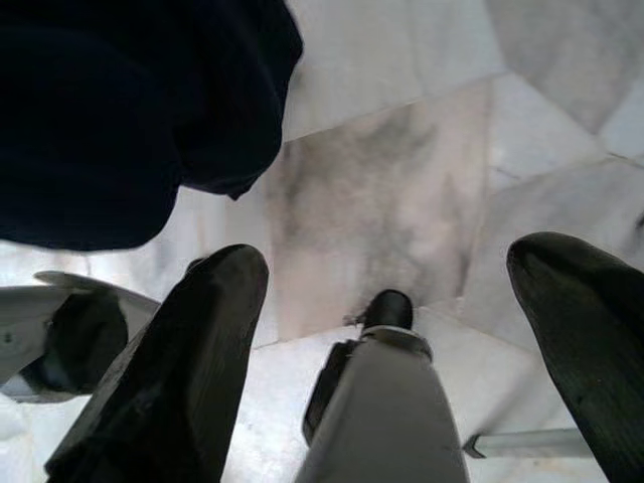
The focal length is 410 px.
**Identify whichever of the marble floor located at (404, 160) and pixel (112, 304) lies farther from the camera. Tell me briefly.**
Farther: the marble floor located at (404, 160)

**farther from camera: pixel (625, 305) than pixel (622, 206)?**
No.

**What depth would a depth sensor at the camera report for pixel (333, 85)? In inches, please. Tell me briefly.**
24.5 inches, roughly.

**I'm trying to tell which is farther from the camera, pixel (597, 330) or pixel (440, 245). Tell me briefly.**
Pixel (440, 245), by depth.

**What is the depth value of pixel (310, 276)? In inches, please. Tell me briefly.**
Maybe 24.7 inches.

